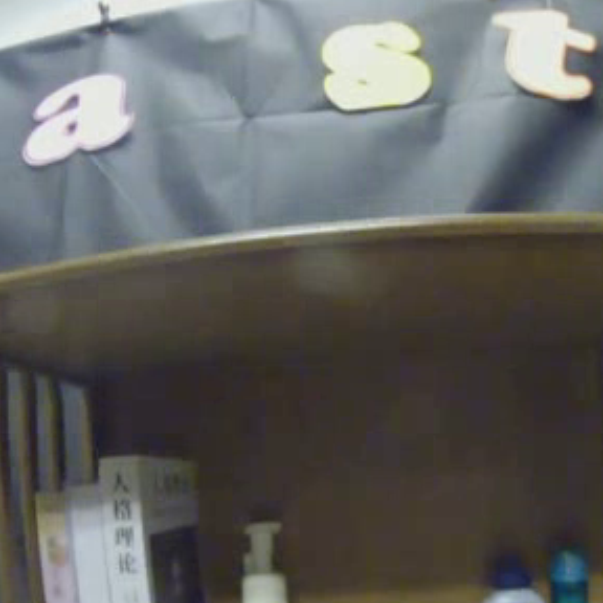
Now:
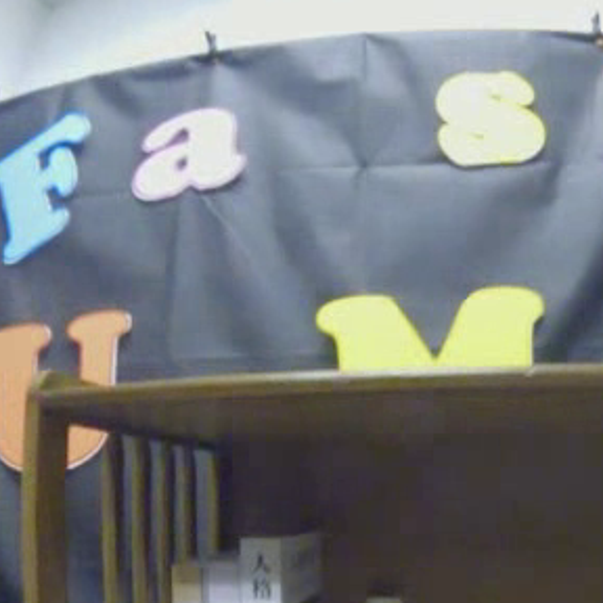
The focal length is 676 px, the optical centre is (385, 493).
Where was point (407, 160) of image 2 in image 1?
[293, 108]
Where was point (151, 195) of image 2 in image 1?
[41, 160]
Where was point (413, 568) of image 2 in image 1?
[292, 492]
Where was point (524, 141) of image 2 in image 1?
[410, 84]
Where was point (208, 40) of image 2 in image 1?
[101, 12]
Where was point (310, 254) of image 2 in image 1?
[196, 204]
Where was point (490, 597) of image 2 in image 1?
[373, 519]
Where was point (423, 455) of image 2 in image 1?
[294, 376]
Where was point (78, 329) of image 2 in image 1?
out of view
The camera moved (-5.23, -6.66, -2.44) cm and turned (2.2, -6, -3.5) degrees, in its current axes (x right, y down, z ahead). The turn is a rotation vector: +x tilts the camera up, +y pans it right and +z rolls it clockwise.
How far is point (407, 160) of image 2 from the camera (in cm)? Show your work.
Same point in image 1: (293, 108)
Lens distortion: too large to triangulate
Estimated depth ≈ 107.7 cm
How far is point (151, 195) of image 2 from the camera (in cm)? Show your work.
Same point in image 1: (41, 160)
Lens distortion: too large to triangulate
Estimated depth ≈ 109.5 cm
